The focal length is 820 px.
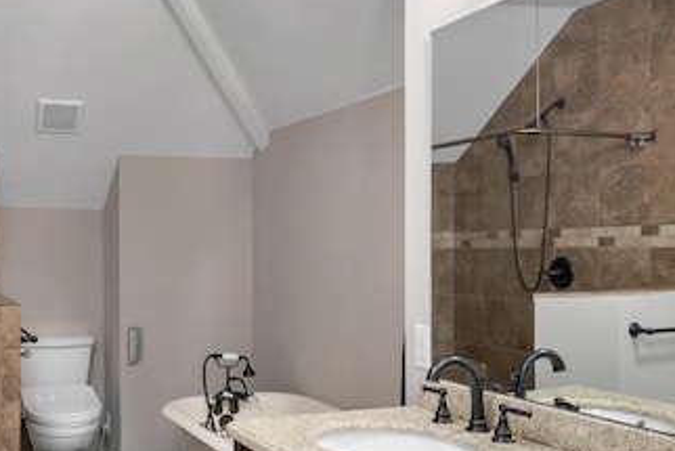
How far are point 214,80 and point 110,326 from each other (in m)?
1.55

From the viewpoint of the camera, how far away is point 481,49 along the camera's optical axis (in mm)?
2123

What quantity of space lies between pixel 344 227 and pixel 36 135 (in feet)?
5.76

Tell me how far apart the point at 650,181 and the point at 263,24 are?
2.28 m

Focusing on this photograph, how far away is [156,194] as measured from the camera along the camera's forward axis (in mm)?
4546

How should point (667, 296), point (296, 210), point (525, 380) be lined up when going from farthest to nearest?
point (296, 210) > point (525, 380) > point (667, 296)

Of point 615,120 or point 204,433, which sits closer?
point 615,120

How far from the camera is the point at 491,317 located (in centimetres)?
208

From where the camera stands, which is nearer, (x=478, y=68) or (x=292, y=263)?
(x=478, y=68)

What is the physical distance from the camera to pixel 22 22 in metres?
3.70

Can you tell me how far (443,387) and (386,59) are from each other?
4.75 feet

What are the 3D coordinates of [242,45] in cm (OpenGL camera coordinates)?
(-45, 85, -385)

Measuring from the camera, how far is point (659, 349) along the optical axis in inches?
63.1

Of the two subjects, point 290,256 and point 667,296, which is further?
point 290,256

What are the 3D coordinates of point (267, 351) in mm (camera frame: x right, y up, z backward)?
(-398, -709, -4551)

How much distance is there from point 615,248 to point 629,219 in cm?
7

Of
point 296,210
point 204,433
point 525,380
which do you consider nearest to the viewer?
point 525,380

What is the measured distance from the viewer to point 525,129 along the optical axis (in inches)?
77.6

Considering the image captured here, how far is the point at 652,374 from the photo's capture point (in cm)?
161

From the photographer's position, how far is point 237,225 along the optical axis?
4.77 m

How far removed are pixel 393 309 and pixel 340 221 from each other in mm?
576

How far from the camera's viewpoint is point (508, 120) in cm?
203

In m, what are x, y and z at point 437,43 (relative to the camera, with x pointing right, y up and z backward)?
(0.27, 0.50, -2.31)
